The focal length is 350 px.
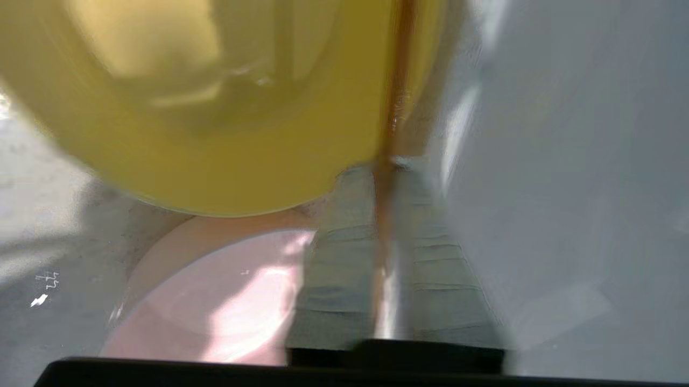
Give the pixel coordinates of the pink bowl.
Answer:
(216,290)

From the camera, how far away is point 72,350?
0.16 meters

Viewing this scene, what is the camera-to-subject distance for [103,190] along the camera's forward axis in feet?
0.46
